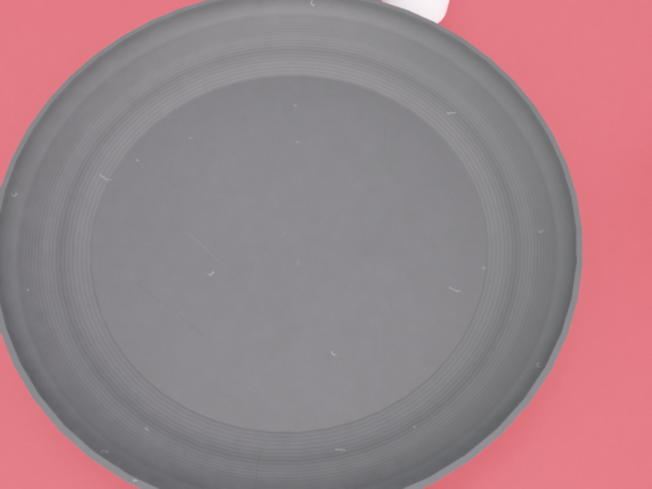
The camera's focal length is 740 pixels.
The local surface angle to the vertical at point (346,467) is 61 deg.
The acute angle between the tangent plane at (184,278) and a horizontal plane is 0 deg.
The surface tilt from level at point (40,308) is 33 deg.
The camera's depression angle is 65 deg.
